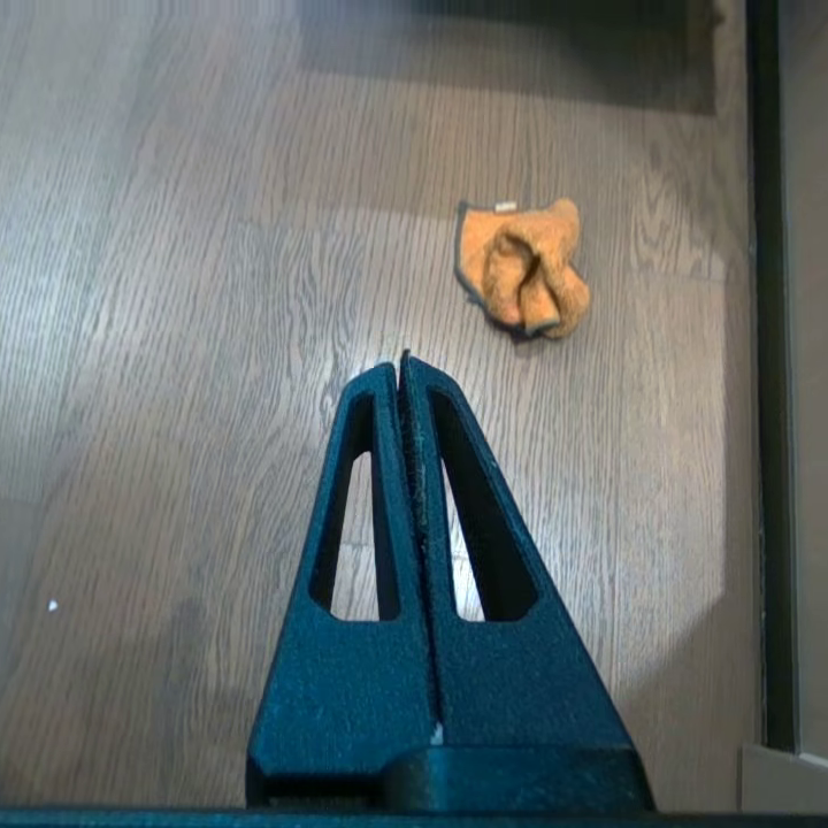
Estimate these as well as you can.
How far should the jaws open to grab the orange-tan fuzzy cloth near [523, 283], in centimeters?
10.8 centimeters
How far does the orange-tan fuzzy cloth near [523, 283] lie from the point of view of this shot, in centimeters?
67.9 centimeters
